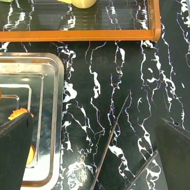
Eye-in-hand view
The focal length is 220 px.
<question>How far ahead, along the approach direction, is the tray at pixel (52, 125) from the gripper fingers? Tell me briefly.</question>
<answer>Estimated 13.6 centimetres.</answer>
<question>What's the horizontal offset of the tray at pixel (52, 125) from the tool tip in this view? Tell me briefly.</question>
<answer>7.4 centimetres left to line up with the tray at pixel (52, 125).</answer>
